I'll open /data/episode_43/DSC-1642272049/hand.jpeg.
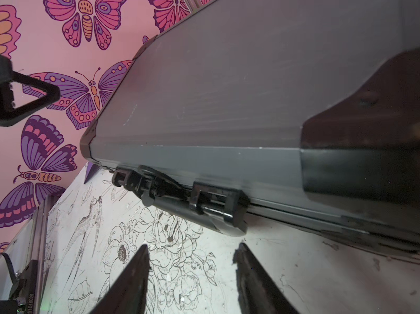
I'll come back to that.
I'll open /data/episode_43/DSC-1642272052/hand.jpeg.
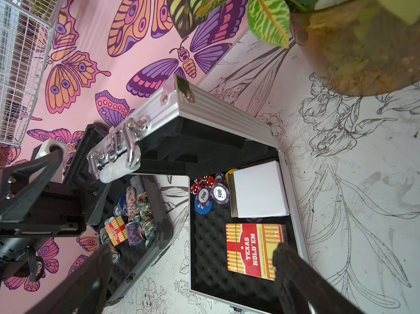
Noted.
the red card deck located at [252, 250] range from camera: 270mm
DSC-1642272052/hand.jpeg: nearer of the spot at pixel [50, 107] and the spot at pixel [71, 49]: the spot at pixel [71, 49]
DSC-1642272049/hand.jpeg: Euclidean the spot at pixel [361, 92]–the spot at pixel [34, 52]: 603mm
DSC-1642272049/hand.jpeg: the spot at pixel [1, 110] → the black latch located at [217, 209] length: 264mm
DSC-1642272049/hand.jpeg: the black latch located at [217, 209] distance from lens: 113mm
